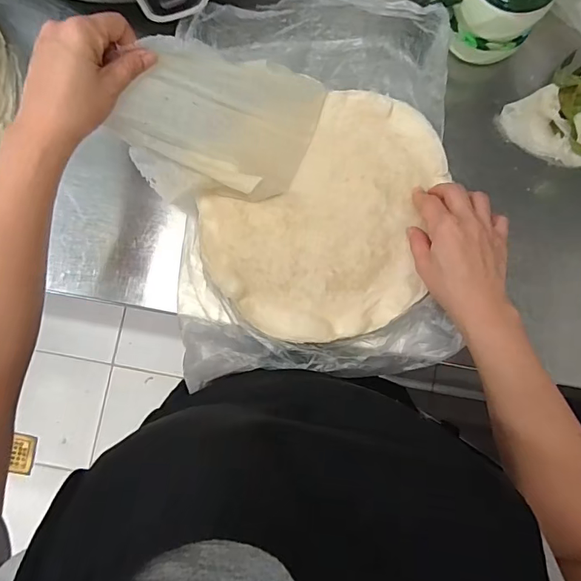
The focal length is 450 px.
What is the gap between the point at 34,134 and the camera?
1.069ft

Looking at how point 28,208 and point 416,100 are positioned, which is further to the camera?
point 416,100

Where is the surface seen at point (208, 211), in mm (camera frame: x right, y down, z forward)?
(-81, -80, 451)

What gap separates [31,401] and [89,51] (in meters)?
1.09

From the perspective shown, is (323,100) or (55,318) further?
(55,318)

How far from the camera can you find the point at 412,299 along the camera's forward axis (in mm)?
442

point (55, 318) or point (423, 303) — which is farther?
point (55, 318)

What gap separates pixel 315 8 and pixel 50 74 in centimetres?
26.7

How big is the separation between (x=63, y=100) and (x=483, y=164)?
1.323 ft

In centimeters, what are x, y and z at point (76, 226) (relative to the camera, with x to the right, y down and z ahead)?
(-21.8, -6.7, 46.7)

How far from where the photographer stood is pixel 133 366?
132.0 cm

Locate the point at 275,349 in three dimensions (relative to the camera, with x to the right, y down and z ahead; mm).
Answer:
(-13, 55, 434)

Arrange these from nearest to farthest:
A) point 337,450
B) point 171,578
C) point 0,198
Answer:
1. point 171,578
2. point 337,450
3. point 0,198

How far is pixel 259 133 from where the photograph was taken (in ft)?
1.46

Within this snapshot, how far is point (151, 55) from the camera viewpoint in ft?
1.23

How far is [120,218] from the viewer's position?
18.60 inches

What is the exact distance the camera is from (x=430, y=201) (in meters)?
0.41

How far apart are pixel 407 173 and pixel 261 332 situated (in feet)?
0.72

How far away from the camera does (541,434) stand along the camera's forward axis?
345 millimetres

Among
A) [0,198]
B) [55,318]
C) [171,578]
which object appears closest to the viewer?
[171,578]

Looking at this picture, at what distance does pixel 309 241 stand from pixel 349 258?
0.141ft

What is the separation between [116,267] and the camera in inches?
18.37

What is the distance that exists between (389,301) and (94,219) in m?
0.31
